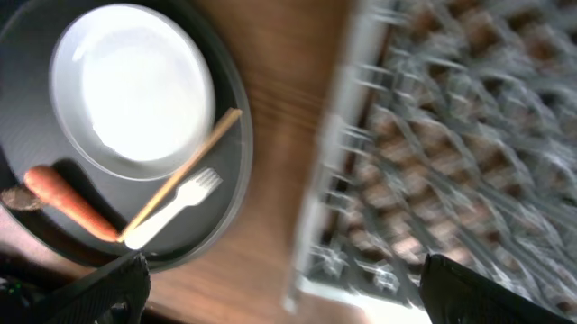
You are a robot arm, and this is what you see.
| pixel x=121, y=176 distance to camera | 0.365 m |
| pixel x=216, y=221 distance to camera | 0.362 m |
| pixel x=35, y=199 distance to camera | 0.369 m |
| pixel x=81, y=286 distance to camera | 0.067 m |
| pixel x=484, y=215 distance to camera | 0.314 m |
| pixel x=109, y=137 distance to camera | 0.356 m |
